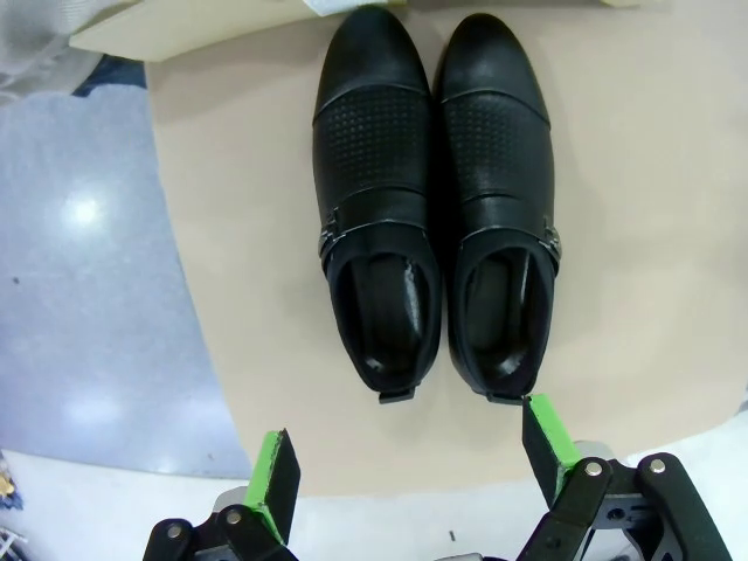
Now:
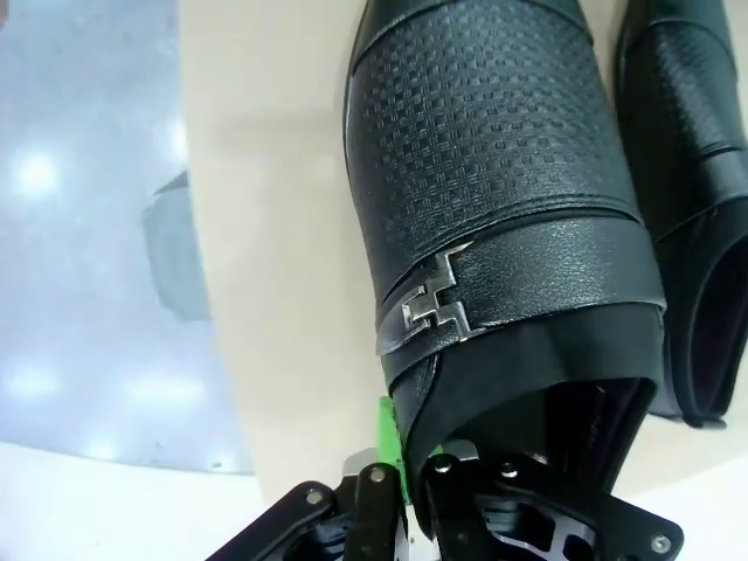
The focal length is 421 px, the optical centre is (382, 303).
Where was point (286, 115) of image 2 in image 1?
[226, 213]
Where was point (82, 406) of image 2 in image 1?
[141, 424]
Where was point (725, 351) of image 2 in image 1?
[537, 339]
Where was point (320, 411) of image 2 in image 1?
[276, 392]
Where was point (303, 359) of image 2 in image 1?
[259, 357]
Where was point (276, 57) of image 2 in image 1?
[215, 180]
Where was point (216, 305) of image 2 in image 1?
[205, 326]
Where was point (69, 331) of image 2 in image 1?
[126, 357]
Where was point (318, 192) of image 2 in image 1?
[251, 256]
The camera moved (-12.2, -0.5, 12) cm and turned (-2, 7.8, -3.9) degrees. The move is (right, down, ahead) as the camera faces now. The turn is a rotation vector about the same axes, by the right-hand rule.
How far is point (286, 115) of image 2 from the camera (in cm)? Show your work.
Same point in image 1: (226, 213)
Lens distortion: too large to triangulate
Depth by eye: about 18.7 cm
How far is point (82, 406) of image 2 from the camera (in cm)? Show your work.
Same point in image 1: (141, 424)
Lens distortion: too large to triangulate
Depth by eye: about 127.8 cm
